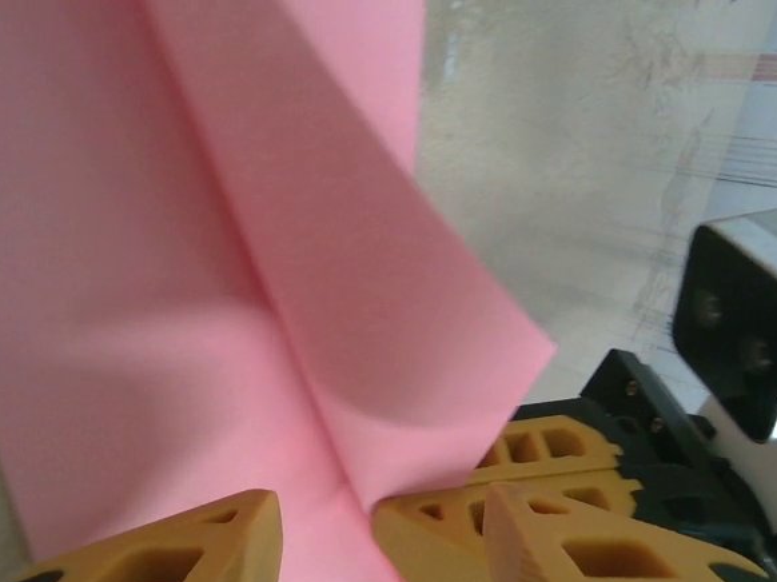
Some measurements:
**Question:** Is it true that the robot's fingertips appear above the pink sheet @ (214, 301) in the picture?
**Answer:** no

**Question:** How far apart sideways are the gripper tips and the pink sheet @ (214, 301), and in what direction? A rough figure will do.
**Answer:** 3 centimeters left

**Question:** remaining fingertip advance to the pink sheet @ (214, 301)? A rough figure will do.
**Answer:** 2 centimeters

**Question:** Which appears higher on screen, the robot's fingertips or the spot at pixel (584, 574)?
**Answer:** the robot's fingertips

